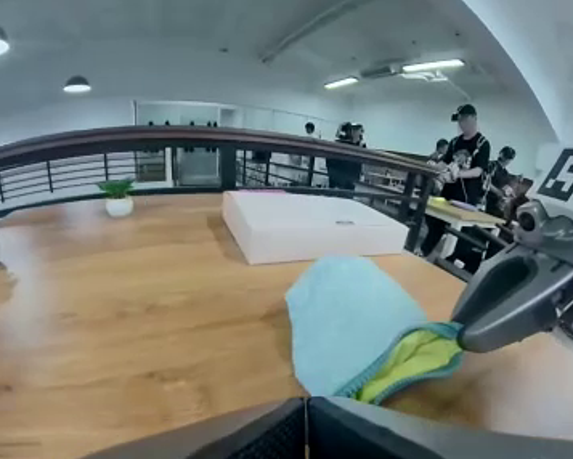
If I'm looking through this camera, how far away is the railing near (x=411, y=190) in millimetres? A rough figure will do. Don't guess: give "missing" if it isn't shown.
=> 1611
